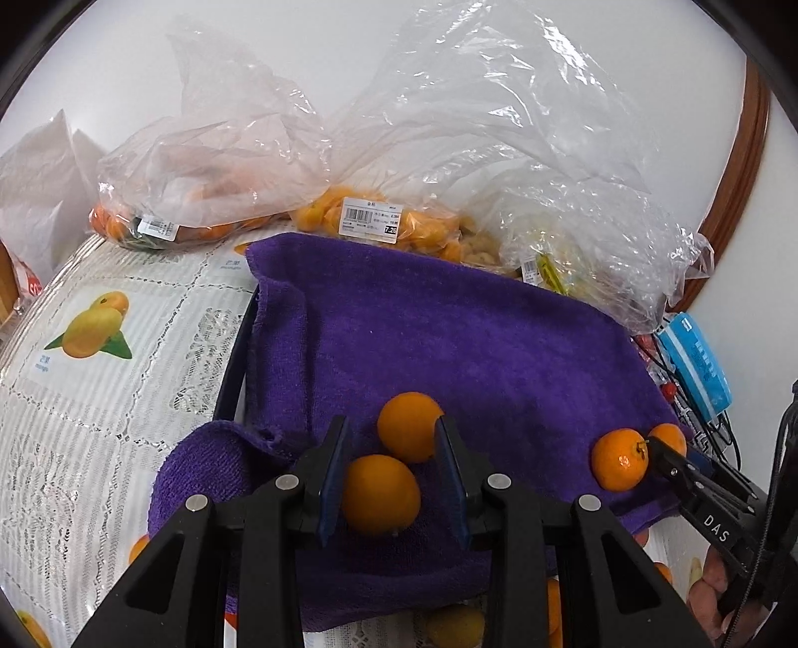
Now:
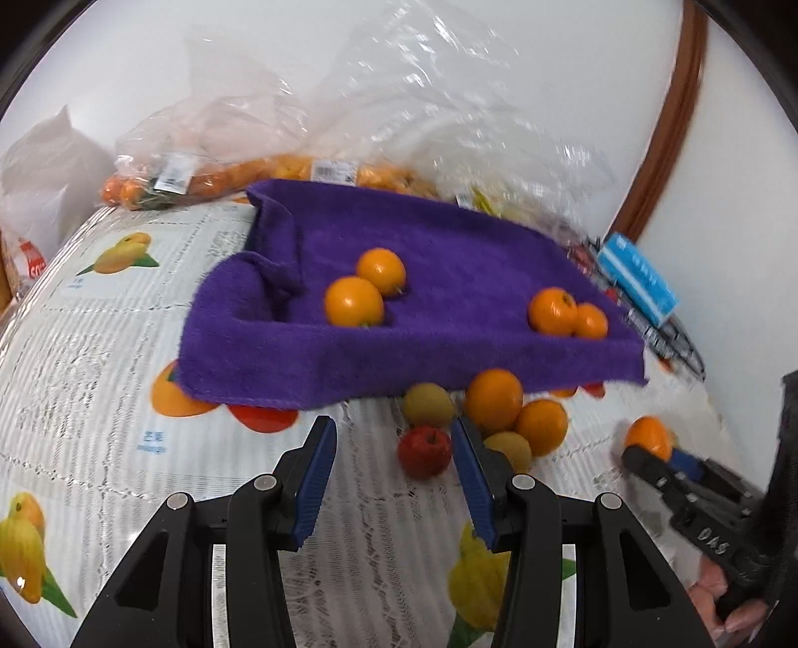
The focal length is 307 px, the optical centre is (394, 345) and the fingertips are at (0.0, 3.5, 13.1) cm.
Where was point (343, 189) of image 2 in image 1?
[379, 254]
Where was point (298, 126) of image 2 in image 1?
[318, 162]
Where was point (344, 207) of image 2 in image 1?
[379, 280]
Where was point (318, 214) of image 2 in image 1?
[344, 289]
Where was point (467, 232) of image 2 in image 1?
[530, 316]
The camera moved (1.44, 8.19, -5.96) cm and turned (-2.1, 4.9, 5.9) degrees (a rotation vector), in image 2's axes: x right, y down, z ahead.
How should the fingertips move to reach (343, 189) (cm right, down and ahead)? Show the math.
Same point in image 1: (379, 254)
Lens distortion: too large to triangulate
Depth by eye ≈ 26.7 cm
Right of the camera ≈ -4.9 cm
Down from the camera ≈ -15.2 cm
From the fingertips = (right, down, depth) − fingertips = (-4.9, -15.2, 26.7) − (0.0, 3.5, 13.1) = (-4.9, -18.7, 13.6) cm
Would closing now pinch that exact spot? no
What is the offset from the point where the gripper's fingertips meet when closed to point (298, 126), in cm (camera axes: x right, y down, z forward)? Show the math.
Same point in image 1: (318, 162)
Lens distortion: too large to triangulate
Depth by eye ≈ 20.8 cm
Right of the camera ≈ -8.4 cm
Down from the camera ≈ -19.2 cm
From the fingertips = (right, down, depth) − fingertips = (-8.4, -19.2, 20.8) − (0.0, 3.5, 13.1) = (-8.4, -22.7, 7.7) cm
Would closing now pinch that exact spot? no
